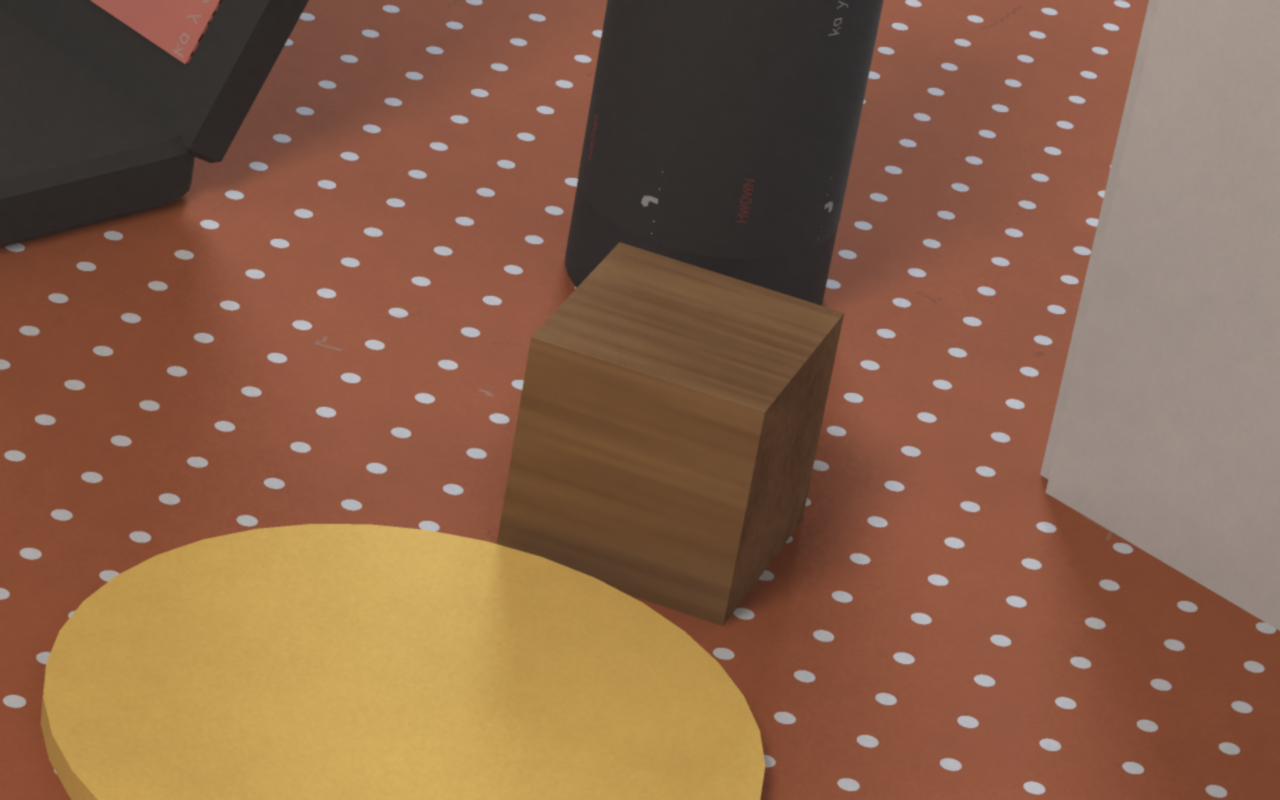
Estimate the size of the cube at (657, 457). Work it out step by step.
Actual size ≈ 4.9 cm
Opposite edges: (616, 588), (715, 273)
Apparent size = √((715 − 616)² + (588 − 273)²) = 330 px
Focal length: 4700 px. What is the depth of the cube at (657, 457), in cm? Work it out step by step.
Distance from the camera = focal length × actual size ÷ apparent size = 4700 × 4.9 ÷ 330 = 69.8 cm
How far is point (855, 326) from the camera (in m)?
0.75
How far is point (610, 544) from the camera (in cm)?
66.5
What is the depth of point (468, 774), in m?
0.61
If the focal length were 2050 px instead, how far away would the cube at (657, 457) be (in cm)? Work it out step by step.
Distance from the camera = focal length × actual size ÷ apparent size = 2050 × 4.9 ÷ 330 = 30.4 cm
